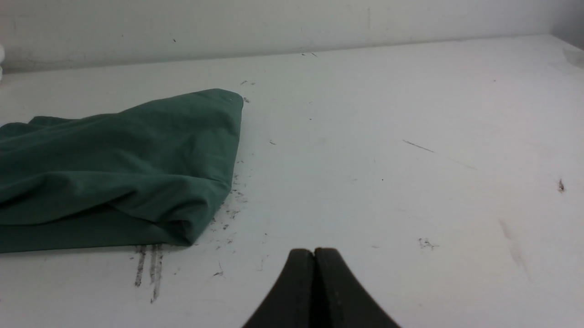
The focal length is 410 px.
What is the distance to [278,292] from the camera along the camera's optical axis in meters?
0.089

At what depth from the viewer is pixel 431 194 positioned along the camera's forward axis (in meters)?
0.380

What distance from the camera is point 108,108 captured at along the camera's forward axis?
58.4 centimetres

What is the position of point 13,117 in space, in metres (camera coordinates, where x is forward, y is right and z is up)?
(0.574, -0.398, 0.075)

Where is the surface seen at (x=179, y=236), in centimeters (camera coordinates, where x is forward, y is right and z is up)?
(34.3, -10.1, -5.4)

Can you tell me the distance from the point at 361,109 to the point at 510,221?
24.7 centimetres

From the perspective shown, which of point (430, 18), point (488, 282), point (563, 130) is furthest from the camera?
point (430, 18)

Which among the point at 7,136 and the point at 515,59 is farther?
the point at 515,59

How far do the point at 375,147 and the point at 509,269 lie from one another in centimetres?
19.4

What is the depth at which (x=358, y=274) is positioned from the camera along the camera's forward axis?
0.303 meters

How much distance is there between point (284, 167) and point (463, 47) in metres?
0.468

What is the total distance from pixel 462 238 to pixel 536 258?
0.052 m

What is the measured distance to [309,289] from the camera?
0.091 meters

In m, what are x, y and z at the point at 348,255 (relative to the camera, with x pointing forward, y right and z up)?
(0.320, 0.037, -0.065)

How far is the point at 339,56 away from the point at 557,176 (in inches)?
16.56

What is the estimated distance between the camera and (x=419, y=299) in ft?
0.927

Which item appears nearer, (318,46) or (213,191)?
(213,191)

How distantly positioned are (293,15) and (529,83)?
389 mm

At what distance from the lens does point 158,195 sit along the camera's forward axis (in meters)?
0.335

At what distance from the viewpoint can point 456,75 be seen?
616mm

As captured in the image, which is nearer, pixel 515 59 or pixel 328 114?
pixel 328 114

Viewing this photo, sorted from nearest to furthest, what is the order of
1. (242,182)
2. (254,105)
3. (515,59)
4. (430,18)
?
(242,182) < (254,105) < (515,59) < (430,18)

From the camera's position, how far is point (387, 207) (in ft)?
1.199
